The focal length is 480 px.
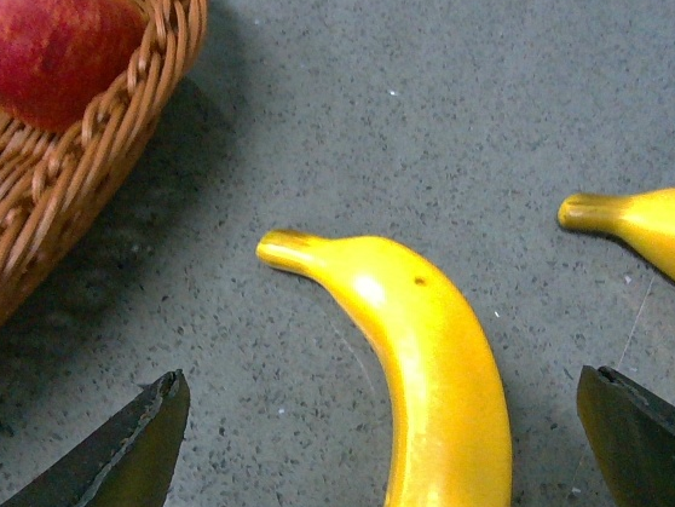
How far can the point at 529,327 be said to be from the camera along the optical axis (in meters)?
0.20

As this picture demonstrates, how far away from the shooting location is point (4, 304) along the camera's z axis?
0.495 ft

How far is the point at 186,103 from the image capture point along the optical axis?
10.31 inches

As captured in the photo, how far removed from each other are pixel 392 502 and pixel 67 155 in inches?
5.78

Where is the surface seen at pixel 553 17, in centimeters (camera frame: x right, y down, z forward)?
(13.4, -14.7, 30.6)

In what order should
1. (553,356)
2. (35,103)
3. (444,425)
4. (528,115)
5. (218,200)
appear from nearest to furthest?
(444,425)
(35,103)
(553,356)
(218,200)
(528,115)

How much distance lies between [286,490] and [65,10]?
0.18 metres

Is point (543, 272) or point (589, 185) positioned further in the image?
point (589, 185)

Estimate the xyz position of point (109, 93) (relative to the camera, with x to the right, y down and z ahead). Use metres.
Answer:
(-0.077, -0.054, 0.162)

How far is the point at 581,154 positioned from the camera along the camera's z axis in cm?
25.1

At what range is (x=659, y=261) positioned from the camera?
209 millimetres

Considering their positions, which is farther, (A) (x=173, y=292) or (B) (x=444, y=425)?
(A) (x=173, y=292)

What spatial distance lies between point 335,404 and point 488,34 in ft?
0.79

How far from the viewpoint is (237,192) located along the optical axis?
23.3 cm

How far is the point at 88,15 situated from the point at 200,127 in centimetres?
8.9

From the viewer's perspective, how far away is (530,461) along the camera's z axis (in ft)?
0.57

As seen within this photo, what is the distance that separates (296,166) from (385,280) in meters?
0.09

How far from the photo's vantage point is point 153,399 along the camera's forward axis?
8.7 cm

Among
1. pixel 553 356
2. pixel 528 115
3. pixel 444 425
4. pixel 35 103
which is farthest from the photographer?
pixel 528 115

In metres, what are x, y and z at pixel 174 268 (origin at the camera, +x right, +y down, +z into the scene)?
(-0.072, 0.006, 0.211)

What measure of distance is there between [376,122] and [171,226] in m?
0.12

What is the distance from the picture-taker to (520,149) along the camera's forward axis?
0.25 m

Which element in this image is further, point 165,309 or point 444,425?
point 165,309
